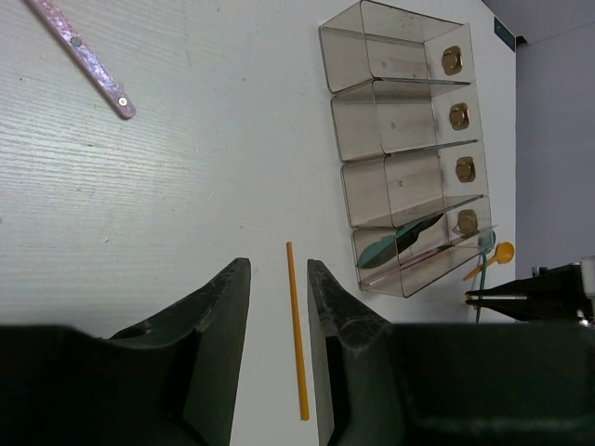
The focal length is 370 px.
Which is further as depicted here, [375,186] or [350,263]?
[350,263]

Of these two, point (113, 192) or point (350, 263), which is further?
point (350, 263)

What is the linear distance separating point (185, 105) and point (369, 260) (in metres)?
0.255

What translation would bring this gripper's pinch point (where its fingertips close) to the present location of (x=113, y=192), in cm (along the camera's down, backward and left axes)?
(-4.2, -11.9, 12.5)

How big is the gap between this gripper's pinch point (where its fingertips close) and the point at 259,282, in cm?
20.5

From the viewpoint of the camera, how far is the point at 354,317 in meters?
0.087

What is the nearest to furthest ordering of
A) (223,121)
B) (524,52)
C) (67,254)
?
(67,254) < (223,121) < (524,52)

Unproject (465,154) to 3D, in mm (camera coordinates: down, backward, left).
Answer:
(-104, -528, -254)

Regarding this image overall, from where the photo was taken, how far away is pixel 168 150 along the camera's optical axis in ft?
0.967

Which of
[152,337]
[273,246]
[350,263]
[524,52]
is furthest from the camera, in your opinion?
[524,52]

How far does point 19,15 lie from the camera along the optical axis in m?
0.234

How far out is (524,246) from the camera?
2.647ft

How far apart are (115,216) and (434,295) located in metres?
0.458

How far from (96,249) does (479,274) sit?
60.8cm

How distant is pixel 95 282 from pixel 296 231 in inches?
7.53

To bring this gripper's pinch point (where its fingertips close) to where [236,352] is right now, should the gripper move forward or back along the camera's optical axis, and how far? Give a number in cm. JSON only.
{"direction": "back", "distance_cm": 3.0}

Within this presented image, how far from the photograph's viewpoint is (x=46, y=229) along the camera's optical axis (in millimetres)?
242

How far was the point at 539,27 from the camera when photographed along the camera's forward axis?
0.757 metres

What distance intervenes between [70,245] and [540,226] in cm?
87.8

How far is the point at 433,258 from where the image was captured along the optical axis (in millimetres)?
503

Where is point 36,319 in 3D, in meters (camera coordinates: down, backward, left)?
(0.061, -0.238, 0.167)

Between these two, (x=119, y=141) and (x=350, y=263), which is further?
(x=350, y=263)

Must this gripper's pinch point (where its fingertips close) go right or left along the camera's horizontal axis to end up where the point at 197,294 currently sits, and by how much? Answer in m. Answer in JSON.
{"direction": "left", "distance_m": 0.021}

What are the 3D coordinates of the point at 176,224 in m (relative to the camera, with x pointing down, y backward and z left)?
(-0.002, -0.298, 0.093)

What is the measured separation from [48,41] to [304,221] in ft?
0.844

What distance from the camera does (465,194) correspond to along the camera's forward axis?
1.778 ft

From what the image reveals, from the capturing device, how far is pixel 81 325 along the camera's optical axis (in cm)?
25.4
